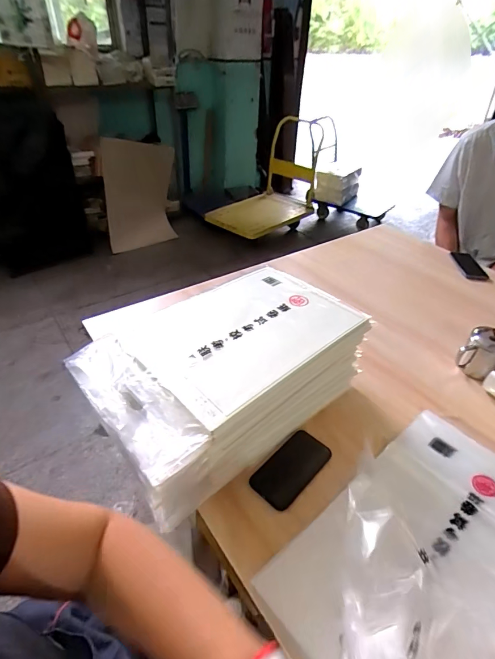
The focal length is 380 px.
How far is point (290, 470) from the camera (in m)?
0.663
